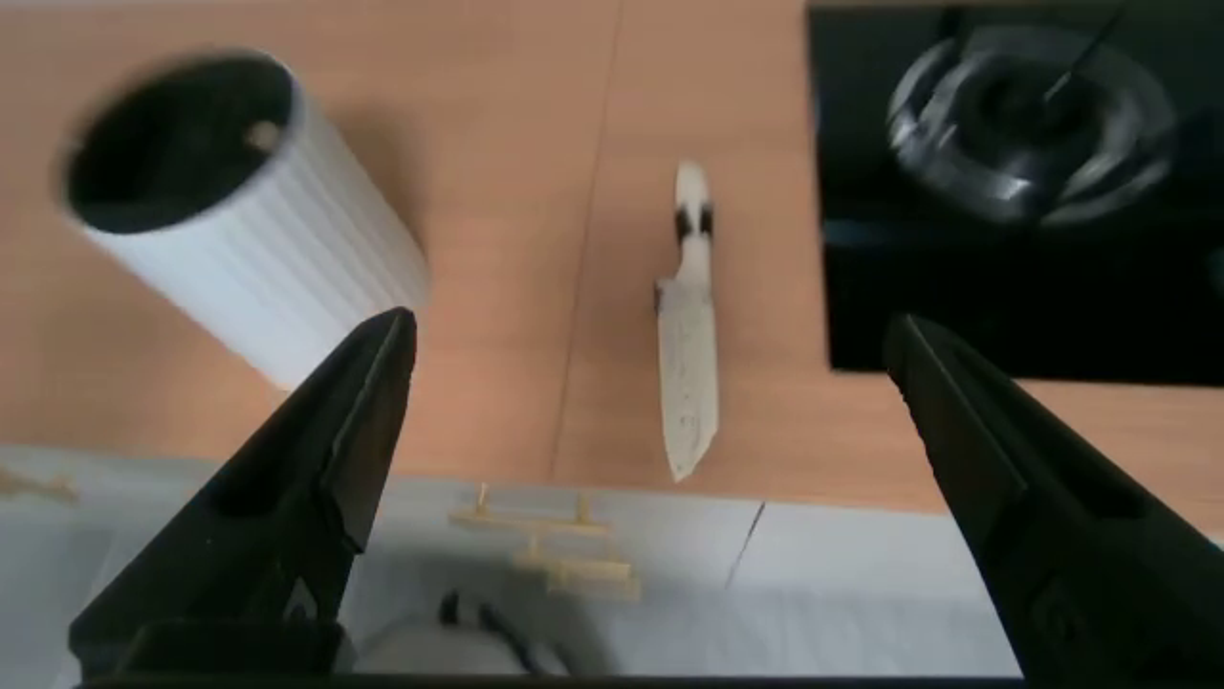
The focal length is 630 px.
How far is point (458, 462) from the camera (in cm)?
45.0
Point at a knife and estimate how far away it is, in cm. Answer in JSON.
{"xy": [685, 355], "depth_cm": 45.2}
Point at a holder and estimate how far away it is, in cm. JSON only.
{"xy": [230, 209], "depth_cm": 32.7}
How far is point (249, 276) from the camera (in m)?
0.36
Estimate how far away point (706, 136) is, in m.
0.56
